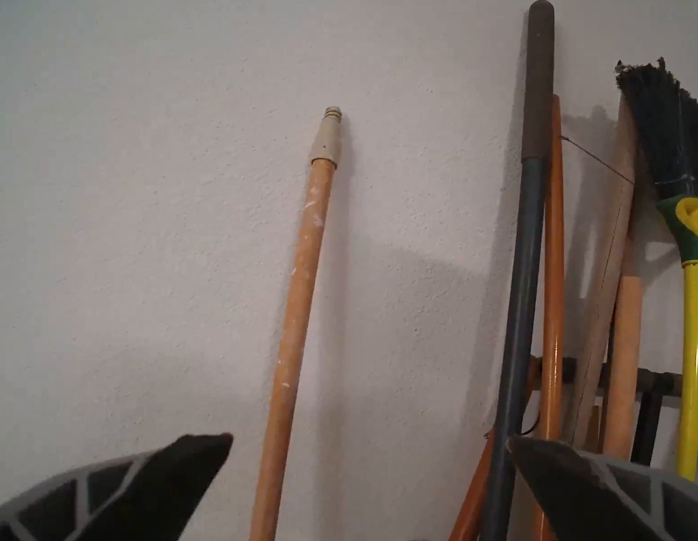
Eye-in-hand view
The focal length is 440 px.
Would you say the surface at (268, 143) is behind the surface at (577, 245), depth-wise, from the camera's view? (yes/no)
no
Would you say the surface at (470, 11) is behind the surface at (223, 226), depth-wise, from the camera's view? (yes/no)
yes
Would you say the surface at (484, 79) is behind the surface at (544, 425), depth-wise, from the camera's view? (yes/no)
yes
